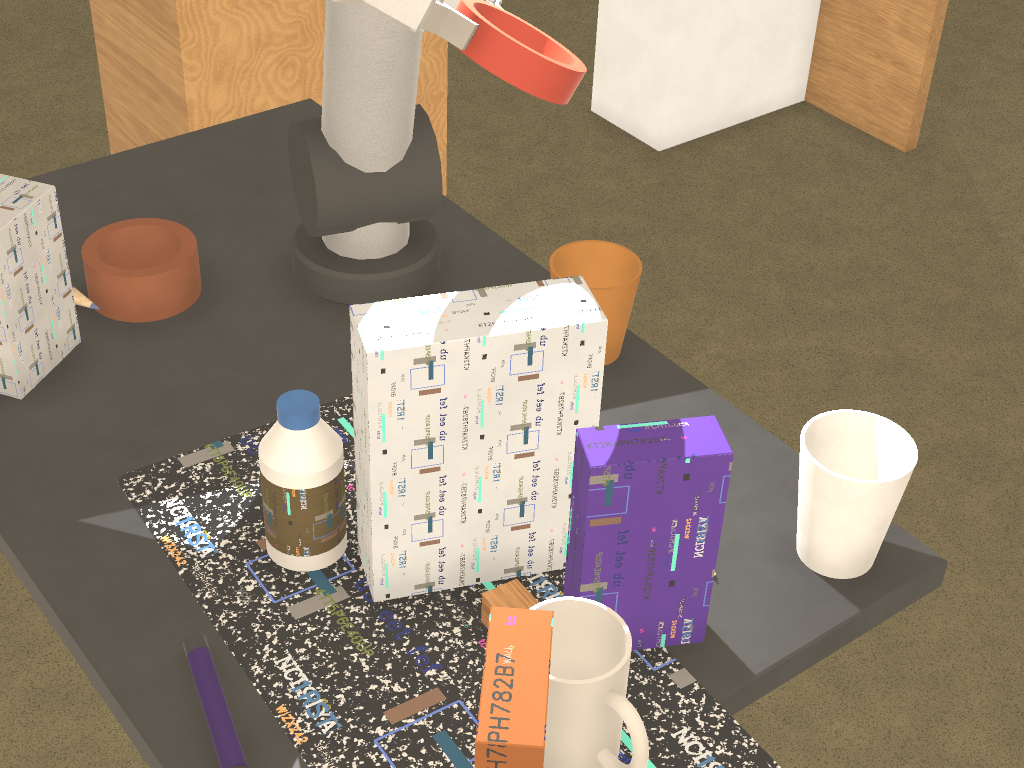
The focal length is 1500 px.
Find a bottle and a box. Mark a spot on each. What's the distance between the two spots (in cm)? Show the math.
Bottle: at (303, 486), depth ≈ 105.6 cm
Box: at (649, 524), depth ≈ 98.2 cm
Gap in the image plane ≈ 23.7 cm
Depth gap = 105.6 - 98.2 = 7.4 cm
Total distance = sqrt(gap in the image plane^2 + depth gap^2) = sqrt(23.7^2 + 7.4^2) = 24.8 cm
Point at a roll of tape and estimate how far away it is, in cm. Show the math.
Position in the image: (147, 285)
Edges: (86, 278), (198, 262)
Size in pixels = sqrt((198 - 86)^2 + (278 - 262)^2) = 113 px
Real size ≈ 9.9 cm
Depth = focal length * real size / size in pixels = 1500 * 9.9 / 113 = 131.4 cm
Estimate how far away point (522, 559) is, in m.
1.098
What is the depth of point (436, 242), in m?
1.415
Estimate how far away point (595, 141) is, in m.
2.971
